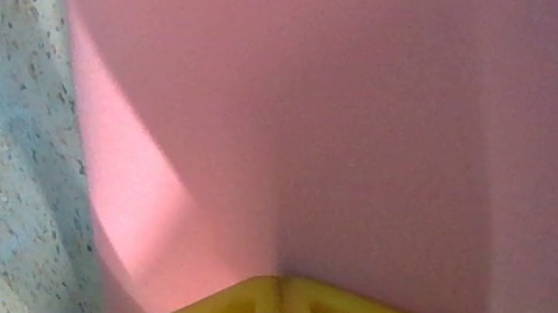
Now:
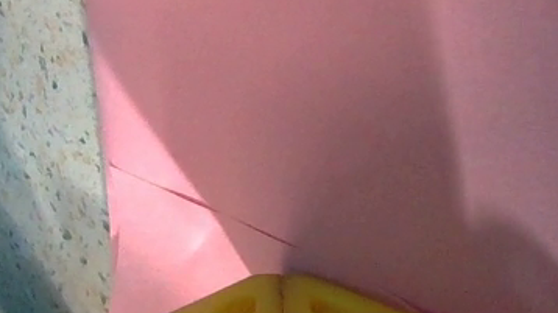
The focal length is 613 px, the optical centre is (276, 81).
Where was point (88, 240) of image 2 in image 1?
out of view
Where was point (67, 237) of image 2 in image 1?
out of view
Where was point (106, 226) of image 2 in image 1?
out of view
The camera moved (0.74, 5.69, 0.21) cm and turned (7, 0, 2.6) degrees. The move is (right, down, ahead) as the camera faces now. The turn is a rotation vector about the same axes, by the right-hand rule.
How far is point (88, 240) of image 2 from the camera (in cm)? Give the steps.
In image 1: out of view, so can't triangulate
Depth by eye: about 13.8 cm
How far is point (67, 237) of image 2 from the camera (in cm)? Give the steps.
In image 1: out of view, so can't triangulate
Depth by eye: about 14.5 cm
